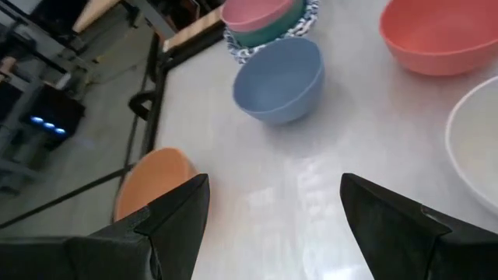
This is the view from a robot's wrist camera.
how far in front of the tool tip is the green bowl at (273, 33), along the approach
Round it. About 14 inches along the axis.
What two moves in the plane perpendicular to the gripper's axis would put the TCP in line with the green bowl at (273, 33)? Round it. Move the gripper 1 inch right and 3 inches up.
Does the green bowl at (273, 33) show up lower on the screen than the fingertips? No.
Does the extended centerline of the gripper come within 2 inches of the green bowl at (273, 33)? No.
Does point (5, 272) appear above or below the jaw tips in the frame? Point (5, 272) appears below the jaw tips in the frame.
